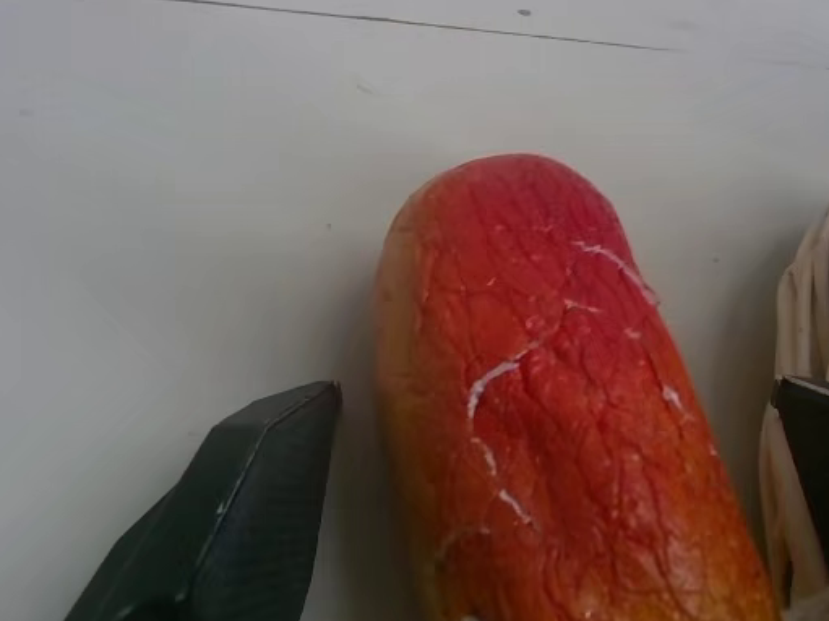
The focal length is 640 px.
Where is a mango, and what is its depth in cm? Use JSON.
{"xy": [576, 485], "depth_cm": 7.1}
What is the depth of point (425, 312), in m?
0.084
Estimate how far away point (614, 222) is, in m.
0.099
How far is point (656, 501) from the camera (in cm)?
7.1
